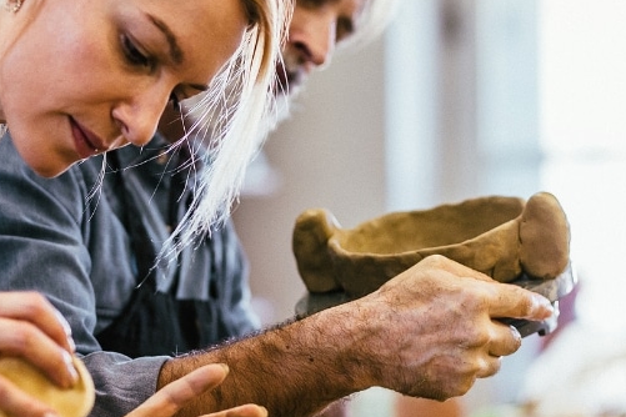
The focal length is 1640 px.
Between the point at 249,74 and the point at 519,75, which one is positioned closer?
the point at 249,74

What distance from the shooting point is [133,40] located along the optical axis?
1.61m

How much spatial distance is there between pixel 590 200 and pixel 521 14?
2.03ft

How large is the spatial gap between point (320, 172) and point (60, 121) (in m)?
3.30

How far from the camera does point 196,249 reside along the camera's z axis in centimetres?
238

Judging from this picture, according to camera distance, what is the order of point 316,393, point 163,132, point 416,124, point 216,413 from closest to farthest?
point 216,413 < point 316,393 < point 163,132 < point 416,124

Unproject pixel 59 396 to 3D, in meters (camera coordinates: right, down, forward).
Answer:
(-0.20, 0.15, 1.28)

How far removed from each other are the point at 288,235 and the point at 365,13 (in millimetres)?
2313

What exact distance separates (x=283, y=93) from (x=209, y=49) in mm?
778

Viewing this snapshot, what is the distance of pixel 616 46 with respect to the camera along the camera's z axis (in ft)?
16.4

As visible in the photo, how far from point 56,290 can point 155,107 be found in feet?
1.55

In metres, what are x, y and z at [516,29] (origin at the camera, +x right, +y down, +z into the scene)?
(0.63, -0.56, 5.13)

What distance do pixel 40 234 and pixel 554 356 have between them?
7.50 ft

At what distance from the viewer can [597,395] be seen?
4213 millimetres

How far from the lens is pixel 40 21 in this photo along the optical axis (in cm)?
158

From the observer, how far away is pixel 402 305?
1777mm

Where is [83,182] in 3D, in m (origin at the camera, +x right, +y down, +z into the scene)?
(-0.31, -0.03, 2.18)

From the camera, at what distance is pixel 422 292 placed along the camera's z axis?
1756 mm

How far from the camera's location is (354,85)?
484cm

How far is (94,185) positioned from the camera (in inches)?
87.0

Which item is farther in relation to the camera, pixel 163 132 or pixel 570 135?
pixel 570 135

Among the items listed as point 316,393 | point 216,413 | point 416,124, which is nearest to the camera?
point 216,413

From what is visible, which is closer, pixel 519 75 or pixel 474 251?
pixel 474 251
